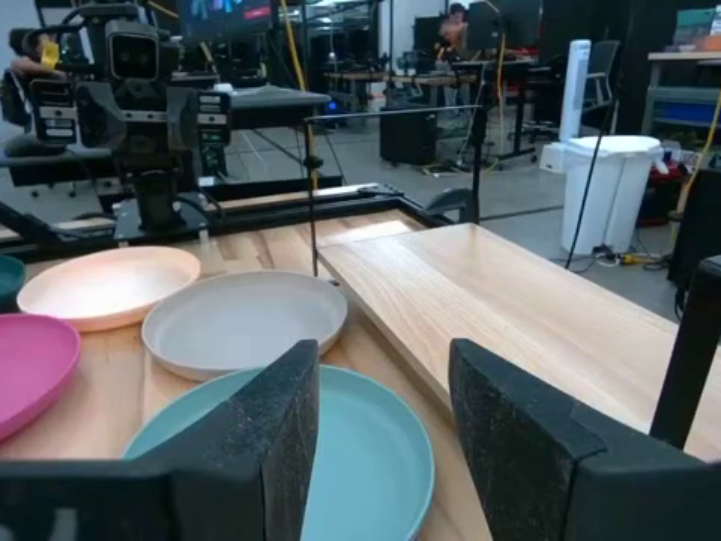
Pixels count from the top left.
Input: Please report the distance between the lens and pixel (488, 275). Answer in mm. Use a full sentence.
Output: The camera sees pixel (488, 275) at a depth of 441 mm.
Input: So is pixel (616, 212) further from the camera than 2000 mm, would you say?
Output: Yes
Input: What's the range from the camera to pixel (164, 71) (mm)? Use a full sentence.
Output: The camera is separated from pixel (164, 71) by 493 mm.
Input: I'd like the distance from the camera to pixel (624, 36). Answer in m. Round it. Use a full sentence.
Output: The z-distance from the camera to pixel (624, 36) is 4.25 m.
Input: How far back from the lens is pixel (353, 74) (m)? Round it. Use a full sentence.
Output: The distance from the camera to pixel (353, 74) is 4.50 m.
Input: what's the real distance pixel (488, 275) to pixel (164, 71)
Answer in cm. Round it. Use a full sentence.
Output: The estimated distance from pixel (164, 71) to pixel (488, 275) is 38 cm.
